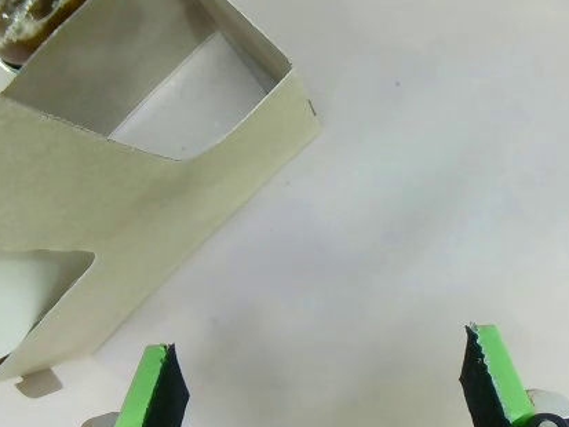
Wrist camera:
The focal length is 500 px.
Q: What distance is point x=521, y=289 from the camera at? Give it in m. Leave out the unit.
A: 0.221
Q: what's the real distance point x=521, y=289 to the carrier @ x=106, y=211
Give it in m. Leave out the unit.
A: 0.188
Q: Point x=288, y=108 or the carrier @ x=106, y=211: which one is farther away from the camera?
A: point x=288, y=108
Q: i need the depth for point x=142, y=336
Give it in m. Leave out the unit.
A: 0.257
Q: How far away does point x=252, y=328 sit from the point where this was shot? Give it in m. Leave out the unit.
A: 0.246
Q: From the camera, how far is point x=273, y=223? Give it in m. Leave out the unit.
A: 0.248
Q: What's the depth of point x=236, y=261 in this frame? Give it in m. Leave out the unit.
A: 0.250
